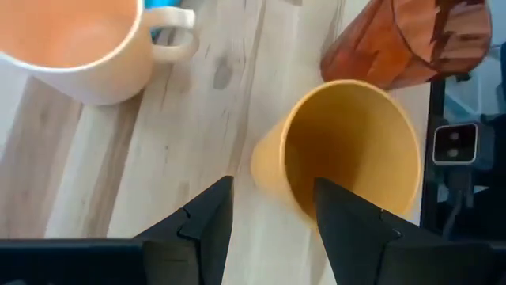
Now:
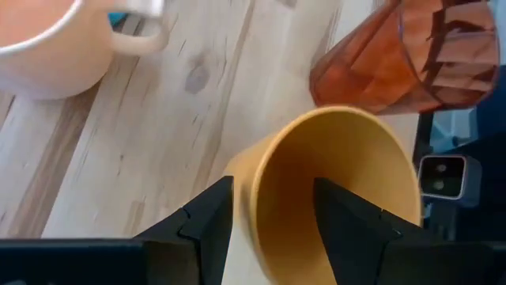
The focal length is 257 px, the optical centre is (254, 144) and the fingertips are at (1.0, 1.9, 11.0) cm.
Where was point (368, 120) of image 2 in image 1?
[371, 91]
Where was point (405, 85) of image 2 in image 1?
[403, 59]
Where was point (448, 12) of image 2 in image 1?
out of view
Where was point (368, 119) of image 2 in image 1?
[371, 90]
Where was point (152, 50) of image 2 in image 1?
[185, 56]
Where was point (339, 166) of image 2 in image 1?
[348, 138]
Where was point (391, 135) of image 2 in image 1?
[393, 104]
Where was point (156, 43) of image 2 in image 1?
[188, 51]
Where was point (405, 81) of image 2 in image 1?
[402, 57]
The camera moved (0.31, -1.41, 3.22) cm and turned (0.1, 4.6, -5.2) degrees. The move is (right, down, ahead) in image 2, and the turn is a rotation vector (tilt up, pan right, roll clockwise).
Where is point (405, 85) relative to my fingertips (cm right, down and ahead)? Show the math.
Same point in image 1: (403, 59)
Lens distortion: small
Without the rotation = (403, 59) rotated by (-0.1, -4.6, 5.2) degrees = (383, 75)
Shift in x = 383 − 405 = -22 px
Pixels from centre = 383 − 254 = 129 px
Depth = (focal length × move right − pixels from centre × move ahead) / shift = (257 × 0.31 − 129 × 3.22) / (-22) = (79.67 − 415.38) / (-22) = -335.71 / (-22) = 15.3 cm
Right of the camera = (x − centre x) × depth / focal length = (405 − 254) × 15.3 / 257 = 9.0 cm
Down from the camera = (y − centre y) × depth / focal length = (85 − 144) × 15.3 / 257 = -3.5 cm
From the fingertips = (right, down, depth) − fingertips = (9.0, -3.5, 15.3) − (1.0, 1.9, 11.0) = (8.0, -5.4, 4.3) cm
Would closing now pinch that exact spot? no
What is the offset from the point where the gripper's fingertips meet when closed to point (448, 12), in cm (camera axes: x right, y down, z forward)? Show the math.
Same point in image 1: out of view, so can't triangulate
Depth ≈ 17.1 cm
Right of the camera ≈ 13.1 cm
Down from the camera ≈ -8.9 cm
From the fingertips = (right, down, depth) − fingertips = (13.1, -8.9, 17.1) − (1.0, 1.9, 11.0) = (12.1, -10.8, 6.1) cm
Would closing now pinch that exact spot? no
